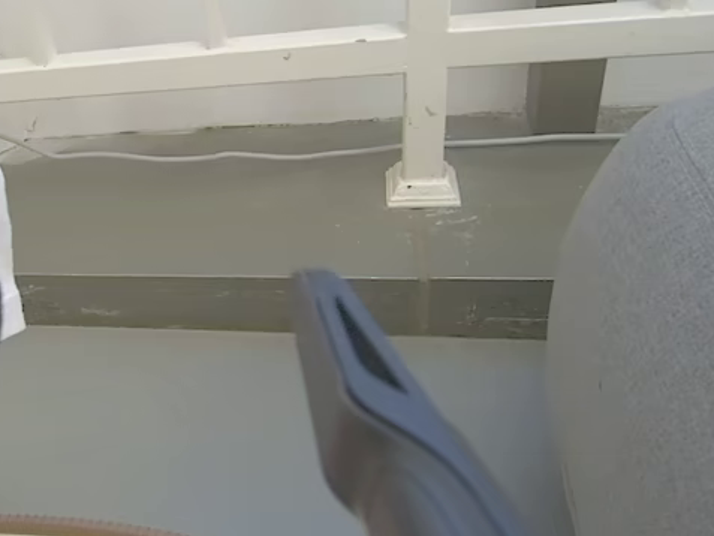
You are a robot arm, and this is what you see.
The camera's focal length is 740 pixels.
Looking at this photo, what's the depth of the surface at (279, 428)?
675 mm
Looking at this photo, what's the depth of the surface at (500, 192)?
835 mm
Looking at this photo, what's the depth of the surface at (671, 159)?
431 mm
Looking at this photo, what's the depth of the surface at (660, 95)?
974 mm
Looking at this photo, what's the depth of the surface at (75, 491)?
615 mm
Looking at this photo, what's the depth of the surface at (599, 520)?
428 mm
